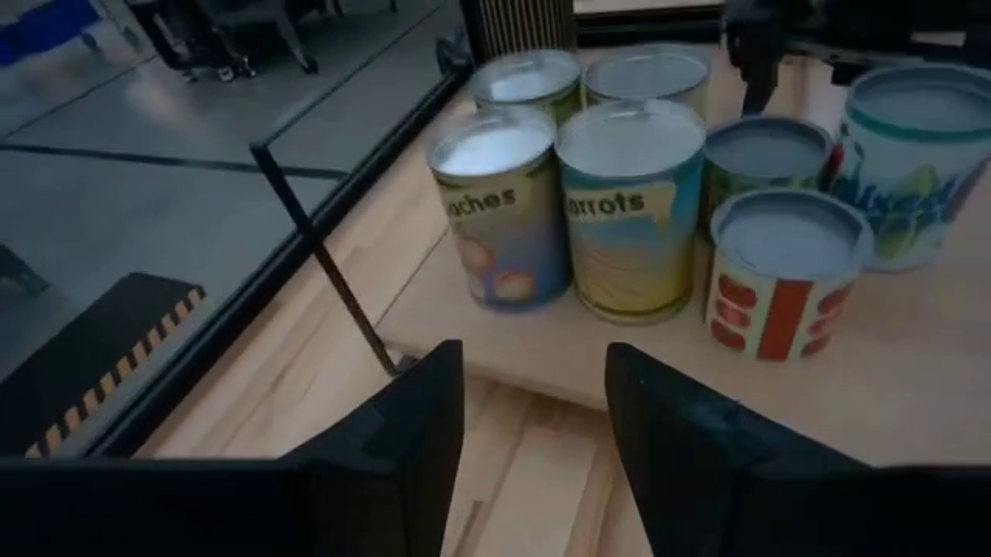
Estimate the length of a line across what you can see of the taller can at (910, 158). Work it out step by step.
Physical size ≈ 10.5 cm
Opposite edges: (900, 270), (920, 65)
Apparent size = √((920 - 900)² + (270 - 65)²) = 206 px
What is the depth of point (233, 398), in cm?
35.6
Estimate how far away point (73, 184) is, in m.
3.044
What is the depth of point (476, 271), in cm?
28.6
